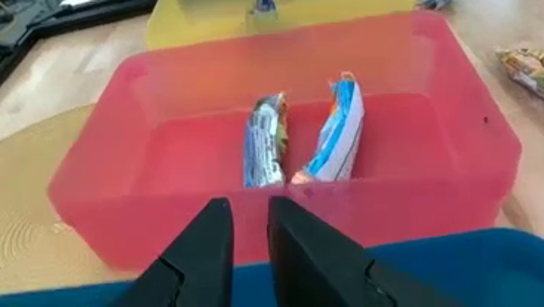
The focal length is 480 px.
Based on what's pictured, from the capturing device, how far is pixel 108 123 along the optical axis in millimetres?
357

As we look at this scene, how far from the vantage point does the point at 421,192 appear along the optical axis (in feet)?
0.80

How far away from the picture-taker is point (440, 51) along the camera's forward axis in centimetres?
36.5

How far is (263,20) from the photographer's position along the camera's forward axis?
532 millimetres

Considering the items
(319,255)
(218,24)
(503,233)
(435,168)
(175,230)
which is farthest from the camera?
(218,24)

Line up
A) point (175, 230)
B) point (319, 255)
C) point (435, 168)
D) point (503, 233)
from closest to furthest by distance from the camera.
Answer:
point (319, 255) < point (503, 233) < point (175, 230) < point (435, 168)

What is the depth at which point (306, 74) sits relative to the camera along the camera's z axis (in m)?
0.41

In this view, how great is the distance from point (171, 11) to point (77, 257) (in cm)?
33.3

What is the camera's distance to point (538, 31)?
1.462 feet

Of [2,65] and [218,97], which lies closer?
[218,97]

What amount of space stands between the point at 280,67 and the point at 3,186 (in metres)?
0.27

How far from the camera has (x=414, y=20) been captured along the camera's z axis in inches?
14.73

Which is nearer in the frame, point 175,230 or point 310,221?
point 310,221

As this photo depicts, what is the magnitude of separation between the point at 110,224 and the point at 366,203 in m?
0.15

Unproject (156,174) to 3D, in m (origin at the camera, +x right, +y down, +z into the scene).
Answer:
(-0.094, 0.017, 0.383)

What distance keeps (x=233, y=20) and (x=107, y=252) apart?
1.187 ft

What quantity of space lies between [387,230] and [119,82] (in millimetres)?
243

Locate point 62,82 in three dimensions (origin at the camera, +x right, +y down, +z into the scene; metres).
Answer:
(-0.262, -0.089, 0.569)

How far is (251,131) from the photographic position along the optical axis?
14.36 inches

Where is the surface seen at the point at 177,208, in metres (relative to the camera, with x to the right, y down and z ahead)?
(-0.053, 0.030, 0.263)

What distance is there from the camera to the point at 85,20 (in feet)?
2.33

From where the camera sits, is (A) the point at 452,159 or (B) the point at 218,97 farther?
(B) the point at 218,97

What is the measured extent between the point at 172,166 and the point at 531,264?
260 millimetres
